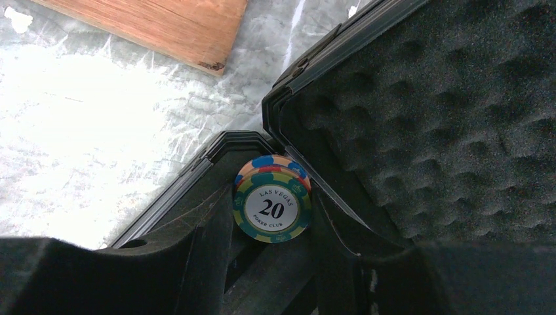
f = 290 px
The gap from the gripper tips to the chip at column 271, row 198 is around 1.3 centimetres.
